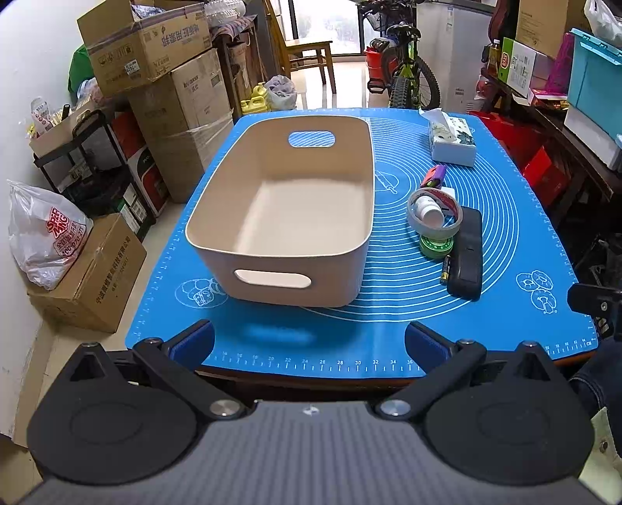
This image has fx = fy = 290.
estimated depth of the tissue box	47.9 cm
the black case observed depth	34.8 cm
